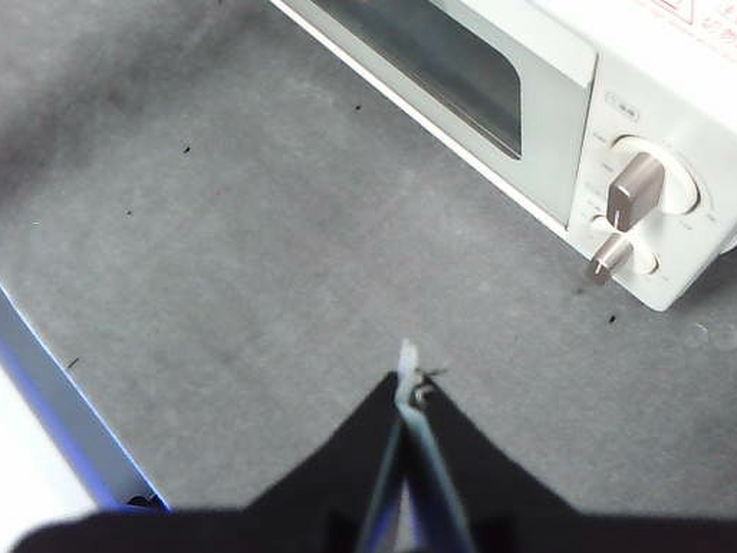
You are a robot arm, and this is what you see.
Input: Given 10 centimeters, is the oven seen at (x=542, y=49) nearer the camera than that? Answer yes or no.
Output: no
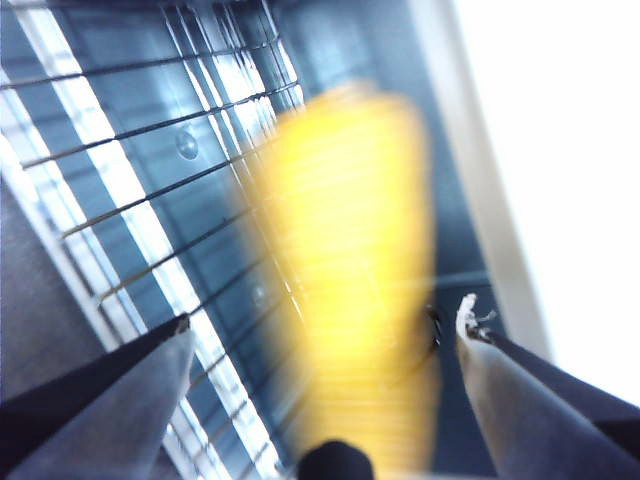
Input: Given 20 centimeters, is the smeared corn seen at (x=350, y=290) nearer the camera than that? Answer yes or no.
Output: no
